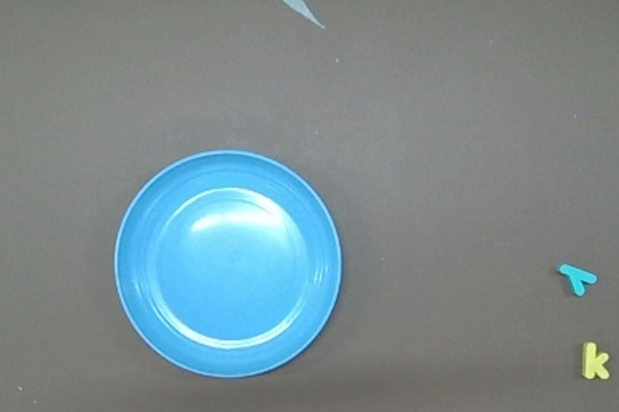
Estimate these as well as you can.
Q: Measured side to side, is the blue plate at [228, 244] larger than 10 centimetres? (yes/no)
A: Yes.
